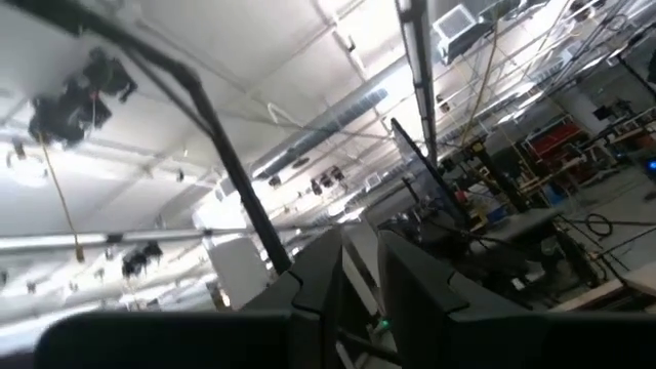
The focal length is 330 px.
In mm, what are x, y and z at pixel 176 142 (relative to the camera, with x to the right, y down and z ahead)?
(-1343, -379, 2932)

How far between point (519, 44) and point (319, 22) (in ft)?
8.956

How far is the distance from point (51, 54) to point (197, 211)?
2374mm

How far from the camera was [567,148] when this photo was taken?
3.883m

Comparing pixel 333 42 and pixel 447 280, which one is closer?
pixel 447 280

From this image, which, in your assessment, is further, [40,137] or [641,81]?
[641,81]

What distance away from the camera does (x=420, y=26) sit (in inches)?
85.65

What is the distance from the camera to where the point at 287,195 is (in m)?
4.317

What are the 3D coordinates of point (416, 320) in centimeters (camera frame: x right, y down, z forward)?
(2.0, 3.0, 7.3)

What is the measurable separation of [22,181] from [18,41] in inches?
48.20

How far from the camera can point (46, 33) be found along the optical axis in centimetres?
165.4

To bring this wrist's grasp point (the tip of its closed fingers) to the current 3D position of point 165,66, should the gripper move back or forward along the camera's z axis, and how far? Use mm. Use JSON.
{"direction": "forward", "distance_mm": 718}

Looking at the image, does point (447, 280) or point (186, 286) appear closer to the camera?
point (447, 280)

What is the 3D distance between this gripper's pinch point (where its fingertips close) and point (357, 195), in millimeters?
4242

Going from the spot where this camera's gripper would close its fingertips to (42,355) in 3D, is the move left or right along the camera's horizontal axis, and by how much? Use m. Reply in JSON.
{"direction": "left", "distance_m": 0.042}

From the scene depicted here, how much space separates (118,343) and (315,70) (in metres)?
2.969

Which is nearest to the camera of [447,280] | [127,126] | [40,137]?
[447,280]

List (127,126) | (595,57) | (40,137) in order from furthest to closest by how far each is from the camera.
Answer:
(595,57)
(127,126)
(40,137)

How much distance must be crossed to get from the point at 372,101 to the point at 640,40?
11.127ft

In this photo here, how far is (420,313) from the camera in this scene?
0.229 ft

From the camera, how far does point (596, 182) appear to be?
3.696m

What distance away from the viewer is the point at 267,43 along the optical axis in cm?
234.6

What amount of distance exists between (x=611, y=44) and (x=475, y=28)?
104.67 inches

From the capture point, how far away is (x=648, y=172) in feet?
10.556

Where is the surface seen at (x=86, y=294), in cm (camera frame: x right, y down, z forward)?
(-299.2, 135.2, 406.4)

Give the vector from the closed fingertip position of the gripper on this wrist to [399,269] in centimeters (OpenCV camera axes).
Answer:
(0.7, 0.2, -2.6)

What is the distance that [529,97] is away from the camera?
4.215m
